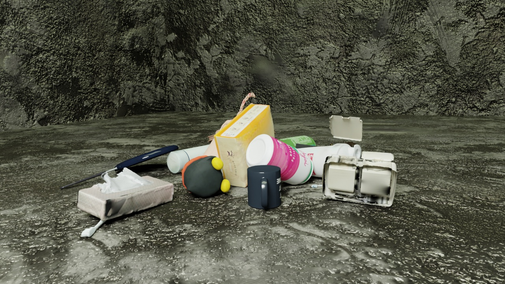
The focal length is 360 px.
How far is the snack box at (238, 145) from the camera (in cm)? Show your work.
Endpoints: (267, 105), (226, 178)
True size ≈ 22.2 cm
Size in the image = √((267 - 226)² + (178 - 105)²) = 84 px
Distance from the camera = focal length × true size / size in the image = 360 × 22.2 / 84 = 95.1 cm
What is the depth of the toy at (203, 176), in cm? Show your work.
Endpoints: (182, 183), (230, 183)
True size ≈ 11.3 cm
Size in the image = 230 - 182 = 48 px
Distance from the camera = focal length × true size / size in the image = 360 × 11.3 / 48 = 84.8 cm
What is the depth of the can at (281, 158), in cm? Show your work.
Endpoints: (247, 146), (312, 174)
True size ≈ 17.0 cm
Size in the image = √((312 - 247)² + (174 - 146)²) = 71 px
Distance from the camera = focal length × true size / size in the image = 360 × 17.0 / 71 = 86.2 cm
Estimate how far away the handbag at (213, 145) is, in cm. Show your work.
Endpoints: (249, 93), (210, 155)
True size ≈ 21.1 cm
Size in the image = √((249 - 210)² + (155 - 93)²) = 73 px
Distance from the camera = focal length × true size / size in the image = 360 × 21.1 / 73 = 104.1 cm
